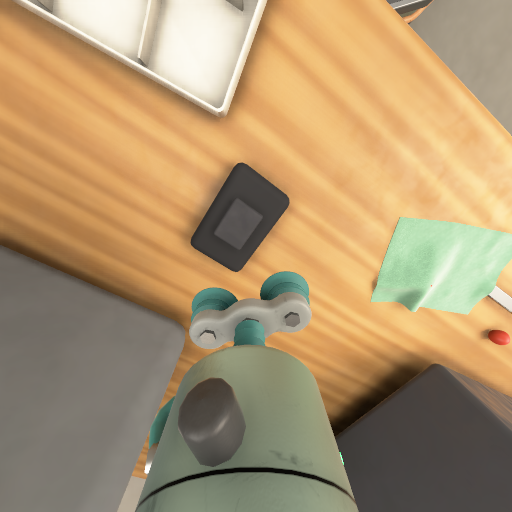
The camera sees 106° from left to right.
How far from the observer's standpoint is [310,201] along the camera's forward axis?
28.3cm

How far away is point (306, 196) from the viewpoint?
0.921 feet

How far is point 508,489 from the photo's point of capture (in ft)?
0.760

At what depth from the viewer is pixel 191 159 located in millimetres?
259

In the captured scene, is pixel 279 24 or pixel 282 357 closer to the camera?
pixel 282 357

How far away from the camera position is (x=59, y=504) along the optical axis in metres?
0.141

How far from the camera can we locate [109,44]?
0.697ft

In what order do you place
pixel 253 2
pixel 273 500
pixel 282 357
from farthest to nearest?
pixel 253 2 → pixel 282 357 → pixel 273 500

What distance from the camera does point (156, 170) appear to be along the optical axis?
10.38 inches

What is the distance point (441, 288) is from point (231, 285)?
14.80 inches

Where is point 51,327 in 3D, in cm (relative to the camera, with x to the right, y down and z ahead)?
(-24.3, 8.5, 22.8)

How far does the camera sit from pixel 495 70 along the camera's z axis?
800 millimetres

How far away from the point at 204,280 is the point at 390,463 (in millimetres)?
444

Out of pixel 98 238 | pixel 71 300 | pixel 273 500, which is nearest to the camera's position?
pixel 273 500

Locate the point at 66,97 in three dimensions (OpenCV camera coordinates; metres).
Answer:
(-0.229, -0.191, 0.232)

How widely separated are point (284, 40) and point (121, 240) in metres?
0.337

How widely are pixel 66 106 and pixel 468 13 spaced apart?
1.376m

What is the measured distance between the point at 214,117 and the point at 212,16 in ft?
0.295

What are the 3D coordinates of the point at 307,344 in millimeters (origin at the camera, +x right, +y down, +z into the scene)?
(105, 180, 389)

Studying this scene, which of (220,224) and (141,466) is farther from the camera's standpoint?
(141,466)

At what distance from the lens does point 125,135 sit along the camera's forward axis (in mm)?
248

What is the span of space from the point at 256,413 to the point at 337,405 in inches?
22.38

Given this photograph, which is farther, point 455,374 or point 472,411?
point 455,374
